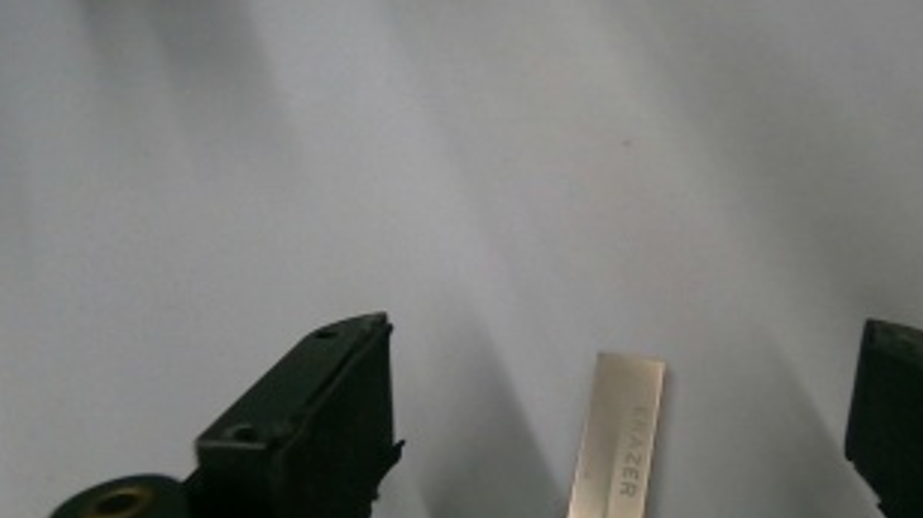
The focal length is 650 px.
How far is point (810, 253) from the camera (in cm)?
12.5
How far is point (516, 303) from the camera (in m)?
0.126
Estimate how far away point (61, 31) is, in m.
0.167
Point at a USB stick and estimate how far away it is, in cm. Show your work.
Location: (615, 468)
Opposite edges: (577, 465), (648, 477)
Span in pixels = √((648 - 577)² + (477 - 465)²) = 72 px
Real span ≈ 1.2 cm
Depth = focal length · real span / span in pixels = 650 · 1.2 / 72 = 10.8 cm
